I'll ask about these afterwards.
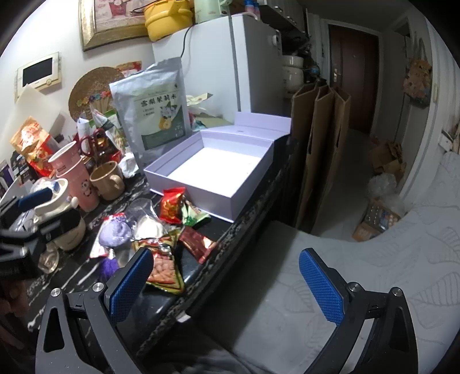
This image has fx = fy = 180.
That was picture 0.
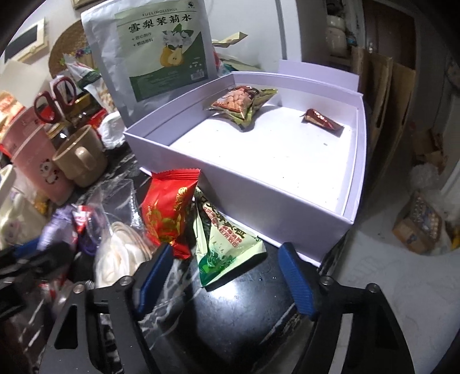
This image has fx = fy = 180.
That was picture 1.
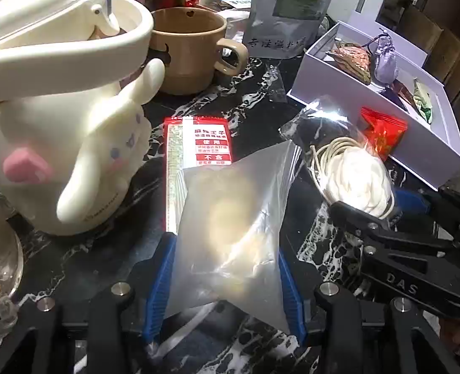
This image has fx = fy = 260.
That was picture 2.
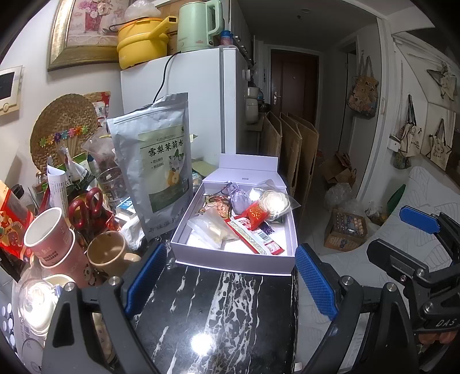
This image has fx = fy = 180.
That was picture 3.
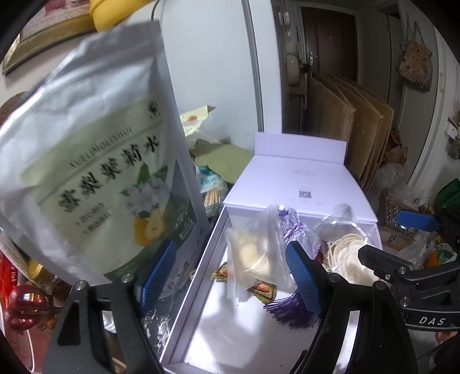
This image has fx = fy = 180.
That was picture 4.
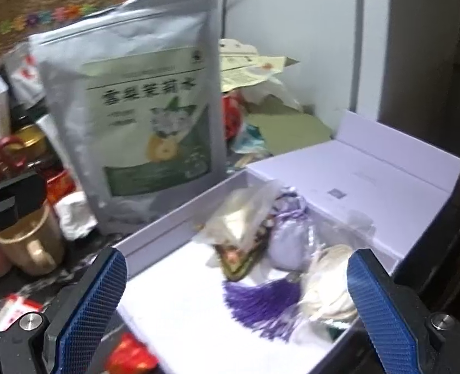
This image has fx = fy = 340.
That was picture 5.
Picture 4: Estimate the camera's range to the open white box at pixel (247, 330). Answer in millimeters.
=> 163mm
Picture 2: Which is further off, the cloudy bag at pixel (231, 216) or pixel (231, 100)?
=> pixel (231, 100)
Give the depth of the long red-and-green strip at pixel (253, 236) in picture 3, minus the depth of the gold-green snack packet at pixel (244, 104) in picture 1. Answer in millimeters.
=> 145mm
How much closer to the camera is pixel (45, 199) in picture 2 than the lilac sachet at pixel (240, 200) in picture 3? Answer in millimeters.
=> 321mm
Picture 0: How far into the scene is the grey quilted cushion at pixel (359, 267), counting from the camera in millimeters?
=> 343mm
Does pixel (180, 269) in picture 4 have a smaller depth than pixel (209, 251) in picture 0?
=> yes
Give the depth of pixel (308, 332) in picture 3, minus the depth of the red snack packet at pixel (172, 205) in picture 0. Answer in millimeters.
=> 69mm
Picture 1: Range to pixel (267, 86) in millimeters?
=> 243mm
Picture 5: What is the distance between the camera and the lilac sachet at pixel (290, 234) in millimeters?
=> 346mm
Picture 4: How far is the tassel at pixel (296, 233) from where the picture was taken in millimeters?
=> 196mm
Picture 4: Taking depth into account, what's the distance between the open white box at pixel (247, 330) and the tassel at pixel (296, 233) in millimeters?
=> 133mm
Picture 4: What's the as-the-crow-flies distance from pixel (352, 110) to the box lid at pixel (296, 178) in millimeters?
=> 209mm
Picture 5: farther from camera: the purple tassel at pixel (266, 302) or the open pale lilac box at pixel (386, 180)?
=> the open pale lilac box
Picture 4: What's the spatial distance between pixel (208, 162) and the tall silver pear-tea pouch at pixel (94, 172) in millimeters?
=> 236mm
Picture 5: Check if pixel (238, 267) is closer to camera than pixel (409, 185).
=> yes
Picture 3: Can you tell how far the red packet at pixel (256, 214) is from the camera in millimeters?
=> 376mm
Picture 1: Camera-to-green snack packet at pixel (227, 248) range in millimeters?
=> 110mm
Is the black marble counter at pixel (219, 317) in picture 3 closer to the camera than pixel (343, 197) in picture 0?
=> yes
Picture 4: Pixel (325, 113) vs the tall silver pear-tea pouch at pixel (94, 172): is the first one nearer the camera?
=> no
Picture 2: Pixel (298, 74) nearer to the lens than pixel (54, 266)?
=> no
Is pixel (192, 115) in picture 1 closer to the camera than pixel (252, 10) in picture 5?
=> yes
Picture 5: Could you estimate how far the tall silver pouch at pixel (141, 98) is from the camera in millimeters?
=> 325mm
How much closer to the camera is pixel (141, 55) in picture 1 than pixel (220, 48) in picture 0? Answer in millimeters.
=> 311mm
